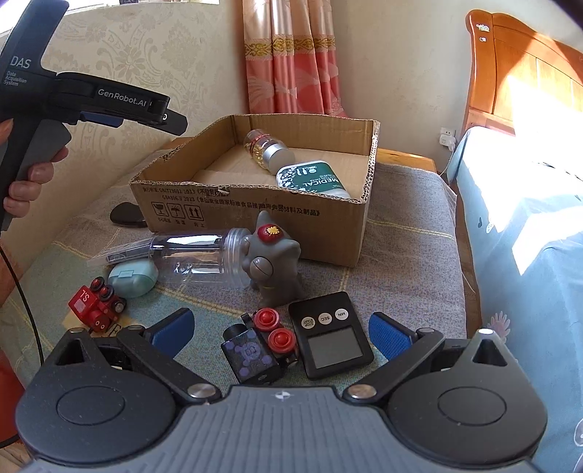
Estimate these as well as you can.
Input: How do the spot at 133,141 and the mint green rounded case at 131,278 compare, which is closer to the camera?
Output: The mint green rounded case at 131,278 is closer.
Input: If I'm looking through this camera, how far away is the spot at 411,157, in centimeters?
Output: The spot at 411,157 sits about 43.4 cm away.
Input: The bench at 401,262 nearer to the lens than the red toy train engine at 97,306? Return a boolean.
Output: False
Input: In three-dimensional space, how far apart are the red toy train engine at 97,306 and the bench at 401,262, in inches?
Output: Around 12.1 in, point to point.
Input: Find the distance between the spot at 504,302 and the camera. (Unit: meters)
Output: Approximately 0.523 m.
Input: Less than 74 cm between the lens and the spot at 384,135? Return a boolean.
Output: False
